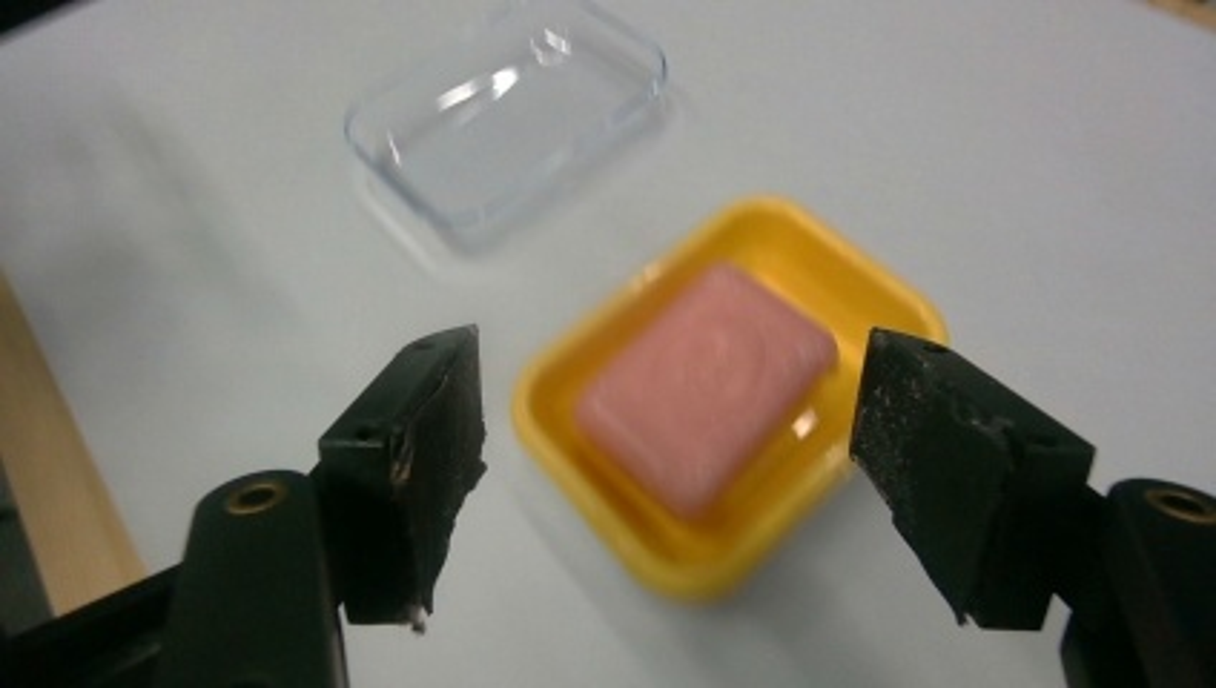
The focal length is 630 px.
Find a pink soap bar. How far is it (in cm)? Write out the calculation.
Location: (698, 388)
Opposite edges: (628, 469), (778, 296)
Size in pixels = √((778 − 628)² + (469 − 296)²) = 229 px
Actual size ≈ 7.5 cm
Depth = focal length × actual size ÷ size in pixels = 630 × 7.5 ÷ 229 = 20.6 cm
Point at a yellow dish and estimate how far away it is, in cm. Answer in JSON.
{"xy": [689, 554], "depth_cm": 18.1}
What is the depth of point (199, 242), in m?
0.291
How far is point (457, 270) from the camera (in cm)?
27.2
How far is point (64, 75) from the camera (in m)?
0.355
